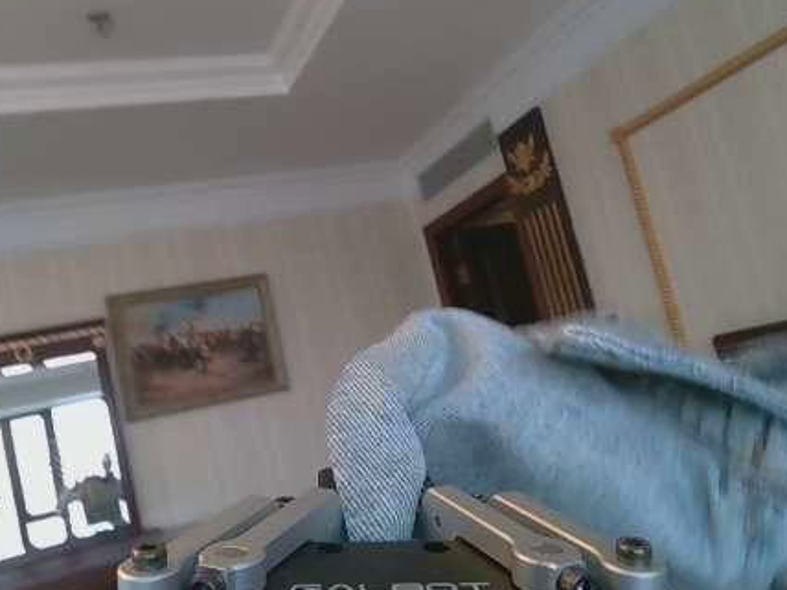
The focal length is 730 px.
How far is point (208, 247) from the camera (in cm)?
365.0
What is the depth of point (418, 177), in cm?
400.8
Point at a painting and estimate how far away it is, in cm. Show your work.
Location: (195, 344)
Edge pixels: (110, 360), (276, 331)
Size in pixels = √((276 − 110)² + (360 − 331)²) = 169 px
True size ≈ 81.8 cm
Depth = focal length × true size ÷ size in pixels = 730 × 81.8 ÷ 169 = 353.3 cm
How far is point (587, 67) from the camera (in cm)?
273.0
